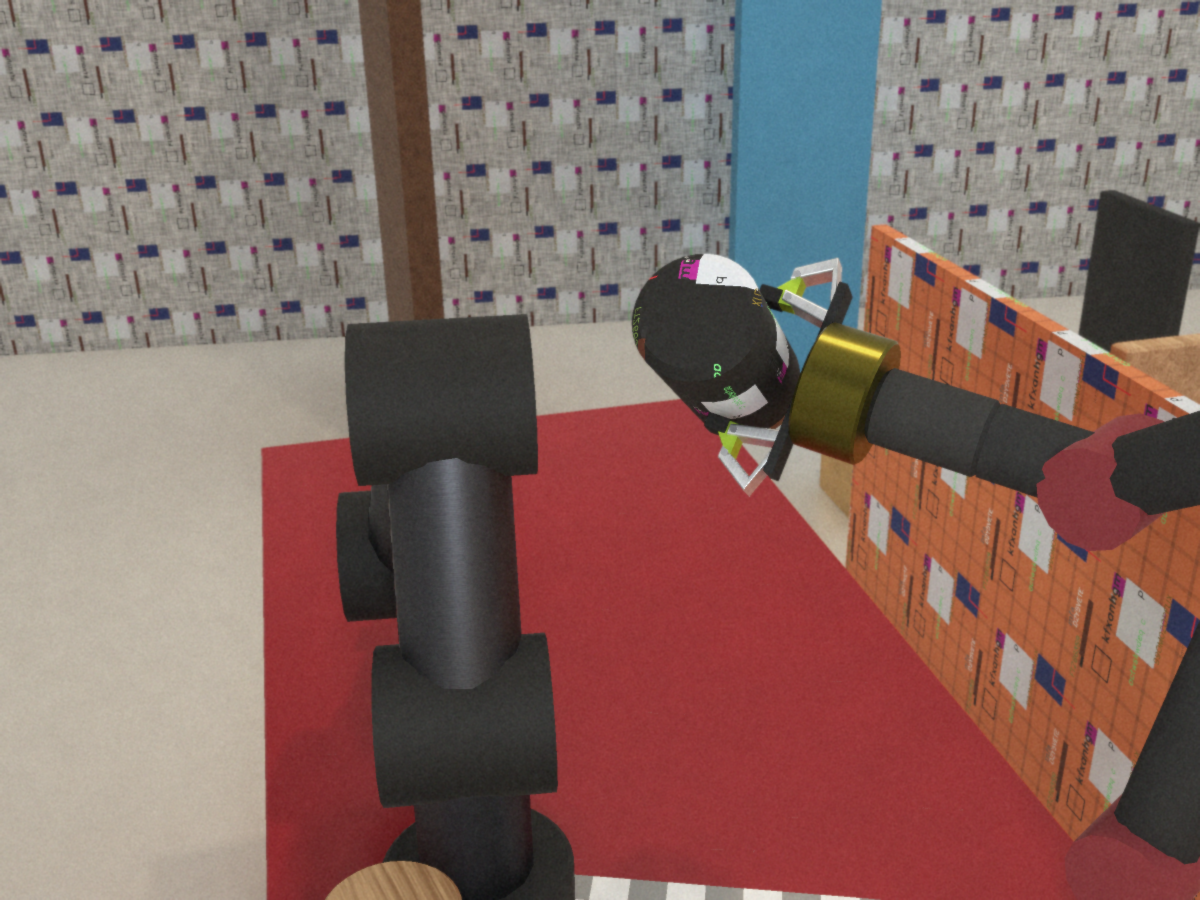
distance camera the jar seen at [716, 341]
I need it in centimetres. approx. 69.9 cm
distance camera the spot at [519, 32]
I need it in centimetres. approx. 334.2 cm
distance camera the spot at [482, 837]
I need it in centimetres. approx. 78.1 cm
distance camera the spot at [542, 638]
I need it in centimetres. approx. 77.9 cm
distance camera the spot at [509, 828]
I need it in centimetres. approx. 79.0 cm
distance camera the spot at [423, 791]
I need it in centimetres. approx. 74.9 cm
